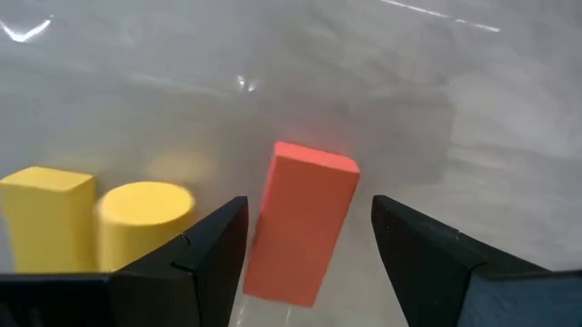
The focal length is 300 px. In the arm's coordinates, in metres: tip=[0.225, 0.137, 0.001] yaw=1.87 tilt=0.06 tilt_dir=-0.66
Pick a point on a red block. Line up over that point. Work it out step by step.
Red block: pixel (304, 226)
Spot straight below the gripper: (317, 210)
Offset right in the picture ≈ -0.005 m
Offset up in the picture ≈ -0.004 m
Picture right, in the arm's axes = (cos(yaw), sin(yaw)) = (cos(1.87), sin(1.87)) = (-0.295, 0.956)
Picture up, in the arm's axes = (-sin(yaw), cos(yaw)) = (-0.956, -0.295)
Move = offset right · picture right + offset up · picture up = -0.005 · (-0.295, 0.956) + (-0.004) · (-0.956, -0.295) = (0.005, -0.004) m
Target = tip + move = (0.225, 0.137) + (0.005, -0.004) = (0.230, 0.133) m
Length of the move = √(0.005² + (-0.004)²) = 0.006 m
Lined up before the move (within 0.02 m)? 0.006 < 0.02, so yes
